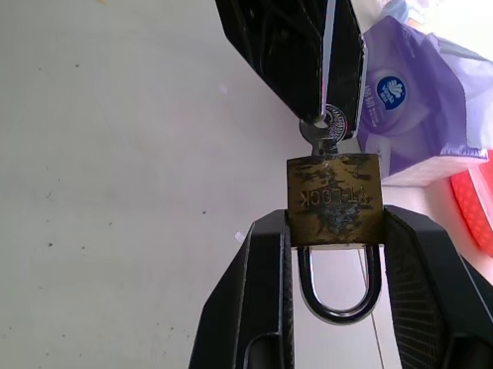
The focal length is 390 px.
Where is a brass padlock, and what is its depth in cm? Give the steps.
Position in the image: (335, 203)
Endpoints: (331, 153), (342, 324)
Size in pixels = √((342 - 331)² + (324 - 153)²) = 171 px
True size ≈ 4.4 cm
Distance = focal length · true size / size in pixels = 390 · 4.4 / 171 = 10.0 cm
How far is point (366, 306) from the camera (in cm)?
9.9
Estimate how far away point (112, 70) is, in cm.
21.3
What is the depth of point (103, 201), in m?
0.186
